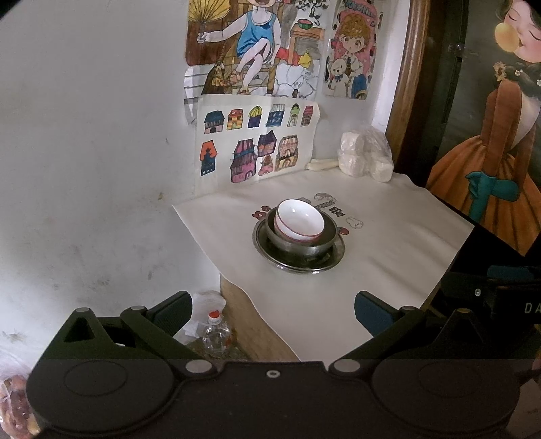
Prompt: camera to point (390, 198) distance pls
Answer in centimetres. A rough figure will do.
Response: around 69 centimetres

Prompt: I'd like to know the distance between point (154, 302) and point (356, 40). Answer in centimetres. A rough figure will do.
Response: around 99 centimetres

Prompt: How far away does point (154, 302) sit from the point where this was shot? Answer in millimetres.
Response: around 651 millimetres

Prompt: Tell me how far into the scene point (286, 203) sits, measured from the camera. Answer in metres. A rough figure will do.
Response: around 0.44 metres

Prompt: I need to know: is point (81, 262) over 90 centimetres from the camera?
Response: no

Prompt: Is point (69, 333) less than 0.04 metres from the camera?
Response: no

